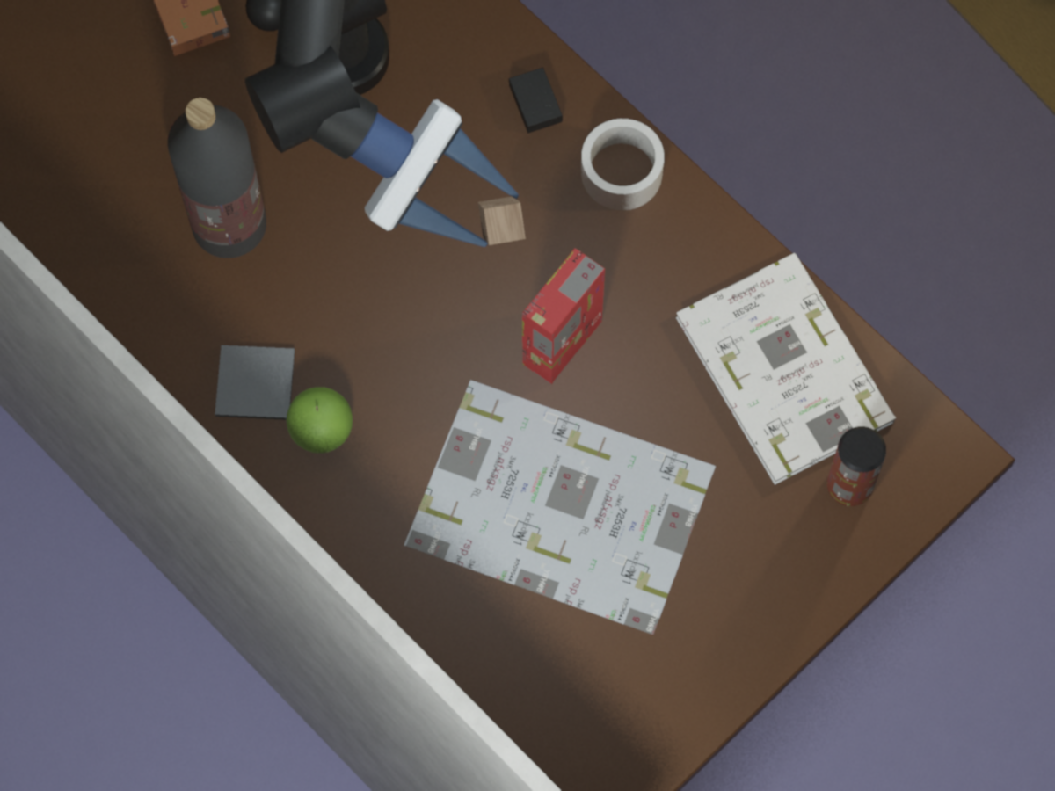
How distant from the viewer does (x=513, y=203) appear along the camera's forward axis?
2.990 m

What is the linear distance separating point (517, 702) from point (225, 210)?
0.638 m

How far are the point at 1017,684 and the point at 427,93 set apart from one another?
1.343 m

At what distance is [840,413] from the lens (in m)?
3.297

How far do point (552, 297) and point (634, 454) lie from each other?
229 millimetres

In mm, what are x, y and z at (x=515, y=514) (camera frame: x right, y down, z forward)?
(-13, 134, 3275)

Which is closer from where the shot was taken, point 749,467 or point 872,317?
point 749,467

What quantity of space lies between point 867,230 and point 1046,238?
0.271 metres

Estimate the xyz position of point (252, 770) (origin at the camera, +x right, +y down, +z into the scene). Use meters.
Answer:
(-0.391, 0.534, 4.137)

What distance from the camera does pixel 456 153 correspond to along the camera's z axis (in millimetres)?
2970

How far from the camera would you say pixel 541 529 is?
3269mm

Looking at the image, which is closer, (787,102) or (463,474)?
(463,474)

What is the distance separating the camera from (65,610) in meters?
4.216

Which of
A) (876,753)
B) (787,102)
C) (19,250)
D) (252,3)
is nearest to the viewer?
(19,250)

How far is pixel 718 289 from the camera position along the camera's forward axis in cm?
336.4

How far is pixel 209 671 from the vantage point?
4.185m

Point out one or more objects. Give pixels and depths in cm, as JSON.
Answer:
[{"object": "book", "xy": [783, 366], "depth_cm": 331.6}]

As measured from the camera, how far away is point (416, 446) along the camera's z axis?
3303 mm
